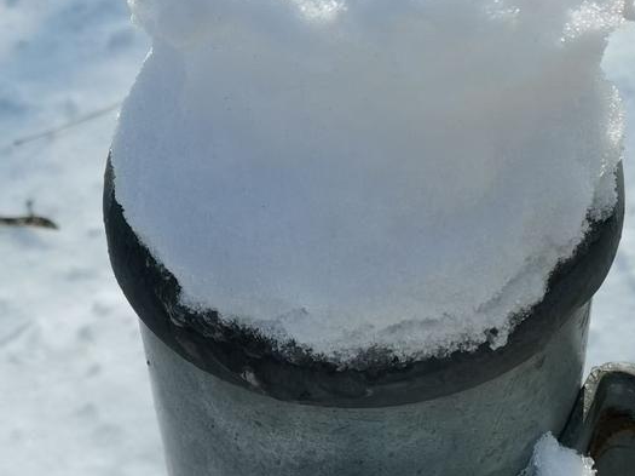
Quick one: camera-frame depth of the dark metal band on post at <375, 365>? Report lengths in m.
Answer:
0.262
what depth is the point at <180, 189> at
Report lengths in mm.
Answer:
267
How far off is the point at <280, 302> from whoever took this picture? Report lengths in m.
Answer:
0.260
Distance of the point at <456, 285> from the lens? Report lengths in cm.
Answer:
26.1
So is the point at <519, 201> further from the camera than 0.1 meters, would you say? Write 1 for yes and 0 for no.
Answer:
1
